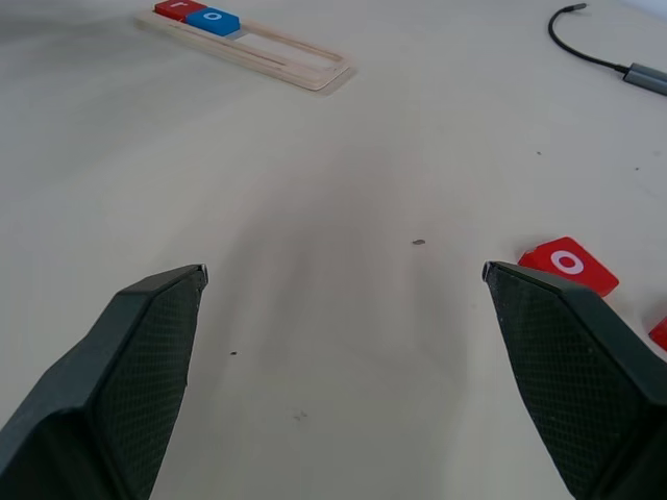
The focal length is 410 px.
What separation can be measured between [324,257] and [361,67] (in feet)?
0.63

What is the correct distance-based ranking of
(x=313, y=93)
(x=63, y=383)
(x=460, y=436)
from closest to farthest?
(x=63, y=383)
(x=460, y=436)
(x=313, y=93)

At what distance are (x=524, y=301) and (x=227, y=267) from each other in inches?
4.49

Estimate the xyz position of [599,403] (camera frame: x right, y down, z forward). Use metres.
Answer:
(0.042, 0.024, 0.062)

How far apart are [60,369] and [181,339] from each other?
0.03 m

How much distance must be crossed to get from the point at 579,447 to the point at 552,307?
2.3 cm

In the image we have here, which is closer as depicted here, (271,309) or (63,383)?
(63,383)

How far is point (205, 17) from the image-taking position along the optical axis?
30.5cm

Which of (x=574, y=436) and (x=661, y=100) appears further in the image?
(x=661, y=100)

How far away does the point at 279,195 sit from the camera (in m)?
0.20

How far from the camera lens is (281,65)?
288 mm

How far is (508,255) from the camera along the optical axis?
18.8cm

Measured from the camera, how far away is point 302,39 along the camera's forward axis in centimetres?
32.3

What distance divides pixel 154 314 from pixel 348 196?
0.14m

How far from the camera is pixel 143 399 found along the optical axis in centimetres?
6.7

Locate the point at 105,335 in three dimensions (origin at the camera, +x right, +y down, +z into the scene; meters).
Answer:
(-0.035, 0.014, 0.064)

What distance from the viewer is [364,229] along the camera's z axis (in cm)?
19.0

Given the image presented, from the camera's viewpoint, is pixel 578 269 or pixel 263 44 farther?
pixel 263 44

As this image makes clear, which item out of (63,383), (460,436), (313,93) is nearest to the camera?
(63,383)

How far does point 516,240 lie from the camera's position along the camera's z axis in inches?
7.74

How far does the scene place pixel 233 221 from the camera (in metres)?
0.18

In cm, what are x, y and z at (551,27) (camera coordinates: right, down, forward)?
(23.1, -22.8, 41.7)

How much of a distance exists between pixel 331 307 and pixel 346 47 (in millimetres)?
248
